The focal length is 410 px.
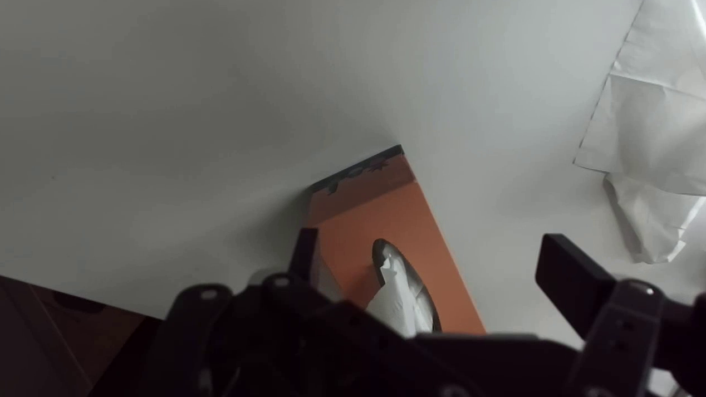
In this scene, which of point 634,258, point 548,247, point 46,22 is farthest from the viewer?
point 634,258

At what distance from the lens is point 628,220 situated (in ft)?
1.688

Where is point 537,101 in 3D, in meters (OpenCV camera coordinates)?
(0.209, -0.110, 0.462)

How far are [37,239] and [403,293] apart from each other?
47.5 centimetres

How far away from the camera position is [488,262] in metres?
0.550

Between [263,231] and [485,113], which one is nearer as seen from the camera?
[485,113]

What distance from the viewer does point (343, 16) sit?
42.6 cm

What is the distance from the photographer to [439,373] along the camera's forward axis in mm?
73

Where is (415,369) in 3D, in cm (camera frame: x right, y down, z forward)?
(1.1, 3.1, 7.4)

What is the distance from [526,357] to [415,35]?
0.403m

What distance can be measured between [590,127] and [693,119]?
3.92 inches

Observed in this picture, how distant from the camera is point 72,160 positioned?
482mm

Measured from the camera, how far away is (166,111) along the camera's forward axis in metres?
0.462

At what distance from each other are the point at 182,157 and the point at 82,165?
4.72 inches

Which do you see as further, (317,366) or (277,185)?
(277,185)

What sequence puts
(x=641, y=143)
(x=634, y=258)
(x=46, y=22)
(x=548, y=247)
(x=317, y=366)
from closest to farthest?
1. (x=317, y=366)
2. (x=548, y=247)
3. (x=46, y=22)
4. (x=641, y=143)
5. (x=634, y=258)

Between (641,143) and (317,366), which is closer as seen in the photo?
(317,366)

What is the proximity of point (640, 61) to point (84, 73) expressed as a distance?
60.1 cm

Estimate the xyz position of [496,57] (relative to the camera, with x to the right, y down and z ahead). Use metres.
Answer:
(0.156, -0.153, 0.443)

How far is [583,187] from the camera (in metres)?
0.506

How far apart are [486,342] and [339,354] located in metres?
0.034

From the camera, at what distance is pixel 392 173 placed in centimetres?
40.4

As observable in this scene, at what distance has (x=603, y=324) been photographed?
0.092 meters
